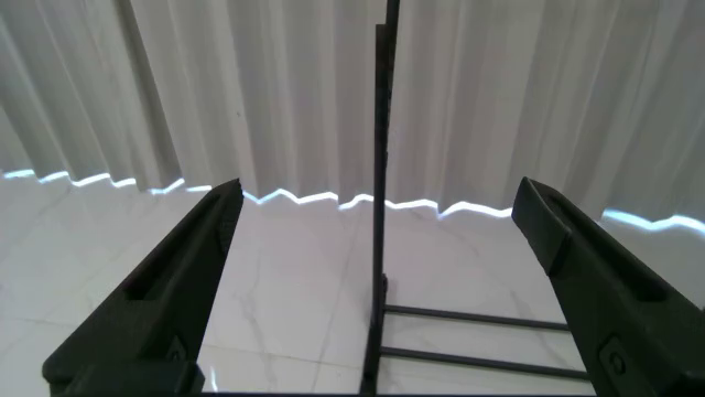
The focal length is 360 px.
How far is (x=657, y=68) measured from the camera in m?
1.078

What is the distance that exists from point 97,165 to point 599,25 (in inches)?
79.31

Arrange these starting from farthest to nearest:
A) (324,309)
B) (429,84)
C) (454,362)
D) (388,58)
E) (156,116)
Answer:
(156,116)
(429,84)
(324,309)
(454,362)
(388,58)

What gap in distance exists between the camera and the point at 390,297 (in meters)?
1.060

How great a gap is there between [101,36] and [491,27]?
1.359 m

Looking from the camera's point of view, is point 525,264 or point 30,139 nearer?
point 525,264

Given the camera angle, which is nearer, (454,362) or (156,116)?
(454,362)

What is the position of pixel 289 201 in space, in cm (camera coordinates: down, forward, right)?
(0.2, 147.4, -25.2)

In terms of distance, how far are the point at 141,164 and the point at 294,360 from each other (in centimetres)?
115.8

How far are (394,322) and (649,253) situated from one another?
95.1 cm

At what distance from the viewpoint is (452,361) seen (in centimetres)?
87.0

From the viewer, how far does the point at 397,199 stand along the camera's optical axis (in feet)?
4.737

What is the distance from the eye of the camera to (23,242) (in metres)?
1.268

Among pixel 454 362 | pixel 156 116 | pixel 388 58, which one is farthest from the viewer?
pixel 156 116

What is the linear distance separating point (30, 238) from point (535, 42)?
1.858 metres

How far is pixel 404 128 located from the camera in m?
1.300

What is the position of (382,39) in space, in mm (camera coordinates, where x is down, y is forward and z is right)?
(-256, 563, 51)

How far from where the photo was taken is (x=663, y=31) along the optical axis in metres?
1.030

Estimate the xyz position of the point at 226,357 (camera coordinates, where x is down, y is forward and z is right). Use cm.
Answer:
(39.0, 88.1, -30.8)

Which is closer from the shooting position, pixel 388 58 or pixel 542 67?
pixel 388 58

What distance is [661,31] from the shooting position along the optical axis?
1031 mm

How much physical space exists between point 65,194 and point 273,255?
1.056 metres

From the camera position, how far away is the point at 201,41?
1241 mm
